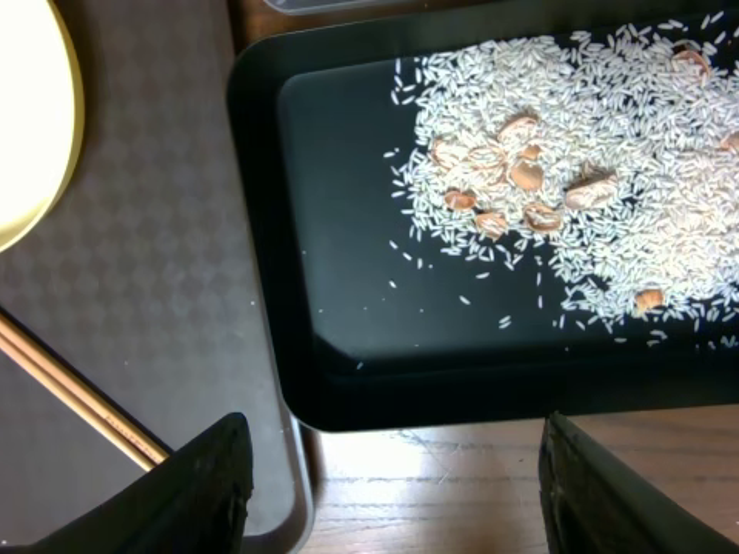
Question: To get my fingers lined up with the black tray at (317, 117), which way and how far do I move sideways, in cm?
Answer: 3.7 left

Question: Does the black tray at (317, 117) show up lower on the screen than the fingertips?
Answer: no

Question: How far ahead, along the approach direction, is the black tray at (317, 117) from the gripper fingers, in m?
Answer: 0.191

